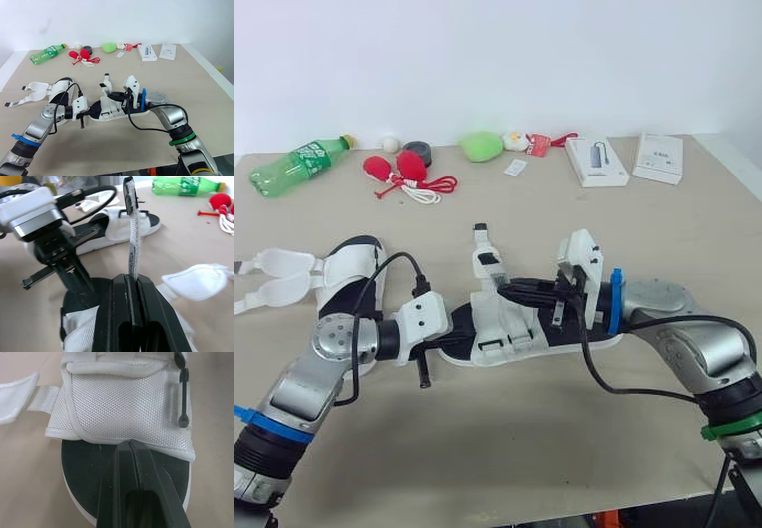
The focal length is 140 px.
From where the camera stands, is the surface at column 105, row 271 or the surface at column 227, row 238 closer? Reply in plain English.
In the depth comparison of the surface at column 105, row 271 and the surface at column 227, row 238, the closer one is the surface at column 105, row 271.

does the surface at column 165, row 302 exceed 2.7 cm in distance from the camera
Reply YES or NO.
YES

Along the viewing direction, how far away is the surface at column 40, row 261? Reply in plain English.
The range from the camera to the surface at column 40, row 261 is 16.4 cm.

